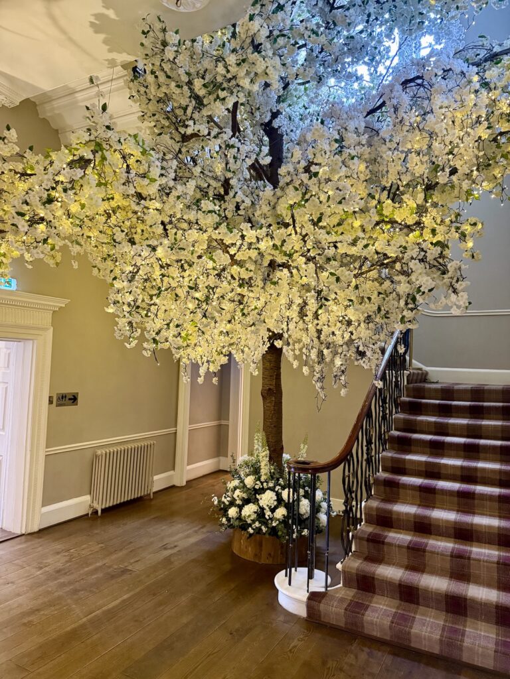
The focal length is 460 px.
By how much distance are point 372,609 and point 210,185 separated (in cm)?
291

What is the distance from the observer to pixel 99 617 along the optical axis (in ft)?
10.1

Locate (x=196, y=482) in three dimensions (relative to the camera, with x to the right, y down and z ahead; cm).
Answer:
(-88, 215, 689)

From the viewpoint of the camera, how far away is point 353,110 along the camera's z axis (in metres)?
3.02

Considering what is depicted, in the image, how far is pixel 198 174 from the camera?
9.25 ft

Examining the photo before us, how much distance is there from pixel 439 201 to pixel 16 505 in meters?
4.61

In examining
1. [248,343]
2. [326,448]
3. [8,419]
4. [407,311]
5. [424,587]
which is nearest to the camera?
[407,311]

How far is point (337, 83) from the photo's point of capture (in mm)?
3465

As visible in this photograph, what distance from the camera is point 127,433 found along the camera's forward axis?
577cm

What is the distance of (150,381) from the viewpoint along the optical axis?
20.0 ft

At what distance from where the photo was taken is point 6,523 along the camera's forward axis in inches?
182

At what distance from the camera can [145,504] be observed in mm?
5648

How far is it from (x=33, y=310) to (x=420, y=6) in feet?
13.5

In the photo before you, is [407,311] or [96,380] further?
[96,380]

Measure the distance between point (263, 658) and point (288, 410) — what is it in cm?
358

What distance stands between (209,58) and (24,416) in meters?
3.67

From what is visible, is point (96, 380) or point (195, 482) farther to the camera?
point (195, 482)

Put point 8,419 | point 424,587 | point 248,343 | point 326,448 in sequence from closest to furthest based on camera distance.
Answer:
point 424,587 < point 248,343 < point 8,419 < point 326,448

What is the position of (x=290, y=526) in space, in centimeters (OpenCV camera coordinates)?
(26, 138, 338)

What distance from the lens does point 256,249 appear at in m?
2.66

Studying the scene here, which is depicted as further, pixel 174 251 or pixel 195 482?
pixel 195 482

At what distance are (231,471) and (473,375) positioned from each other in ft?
11.2

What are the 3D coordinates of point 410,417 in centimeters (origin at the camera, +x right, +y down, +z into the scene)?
(152, 77, 452)
